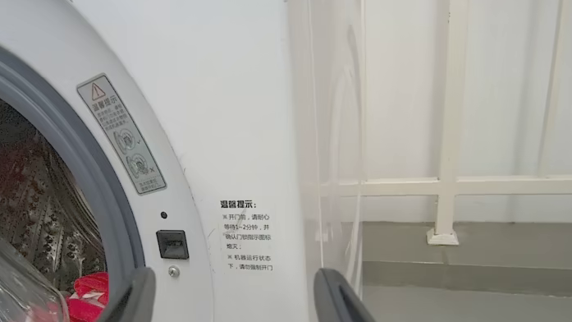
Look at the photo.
| d(the washing machine located at (x=206, y=85), the white railing located at (x=452, y=182)) | 1.004 m |
| depth reading for the white railing located at (x=452, y=182) | 1.108 m |
| camera-to-washing machine located at (x=206, y=85) distance | 0.221 m |
| depth at point (x=480, y=35) | 1.111 m |
| point (x=281, y=80) depth value | 0.213 m |
